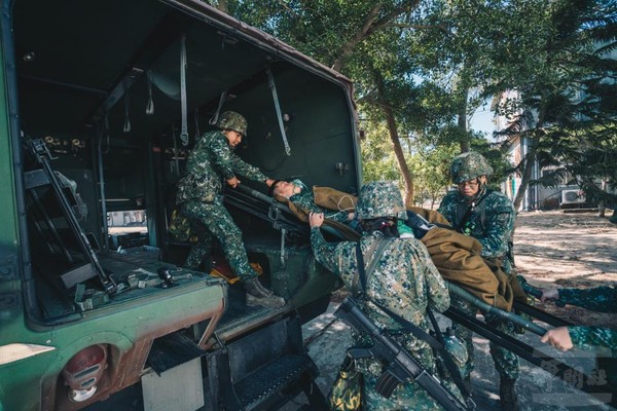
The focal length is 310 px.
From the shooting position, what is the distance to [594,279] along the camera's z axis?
18.2ft

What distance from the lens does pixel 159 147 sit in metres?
4.67

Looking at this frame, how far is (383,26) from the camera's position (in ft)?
20.4

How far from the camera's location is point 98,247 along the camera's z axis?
3.23 m

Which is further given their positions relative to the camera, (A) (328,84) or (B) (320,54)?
(B) (320,54)

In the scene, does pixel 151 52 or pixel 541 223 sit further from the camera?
pixel 541 223

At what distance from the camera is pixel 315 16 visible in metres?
5.79

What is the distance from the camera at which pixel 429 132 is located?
332 inches

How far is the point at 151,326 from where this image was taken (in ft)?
4.94

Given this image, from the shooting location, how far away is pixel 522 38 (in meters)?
5.66

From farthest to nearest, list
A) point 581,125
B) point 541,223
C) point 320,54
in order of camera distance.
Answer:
1. point 541,223
2. point 581,125
3. point 320,54

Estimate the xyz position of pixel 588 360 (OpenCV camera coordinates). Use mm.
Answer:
(2741, 1514, 3039)

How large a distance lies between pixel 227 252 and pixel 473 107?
24.8ft

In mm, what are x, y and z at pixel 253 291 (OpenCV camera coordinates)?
(-490, 765, 2770)

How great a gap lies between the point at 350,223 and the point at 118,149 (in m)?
3.74

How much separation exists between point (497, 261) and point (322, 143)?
2064 millimetres

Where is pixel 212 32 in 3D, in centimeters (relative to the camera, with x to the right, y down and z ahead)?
(-78, -141, 252)

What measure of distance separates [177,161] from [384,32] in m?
5.06

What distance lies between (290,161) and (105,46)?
6.78ft

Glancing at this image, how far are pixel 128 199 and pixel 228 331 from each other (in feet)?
12.0

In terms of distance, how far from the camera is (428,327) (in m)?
2.20

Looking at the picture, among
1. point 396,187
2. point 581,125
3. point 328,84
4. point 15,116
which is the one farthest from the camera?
point 581,125

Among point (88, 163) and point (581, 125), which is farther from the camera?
point (581, 125)
